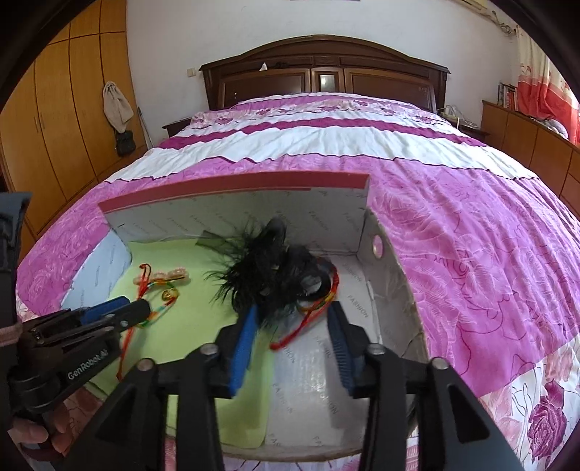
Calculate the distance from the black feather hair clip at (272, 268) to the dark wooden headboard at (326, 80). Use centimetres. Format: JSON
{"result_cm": 174.8}

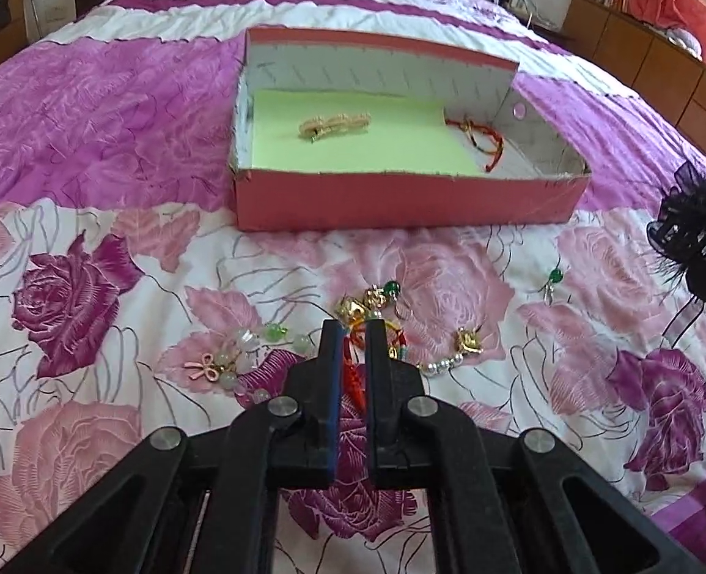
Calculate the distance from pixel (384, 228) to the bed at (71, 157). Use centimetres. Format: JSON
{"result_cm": 25.3}

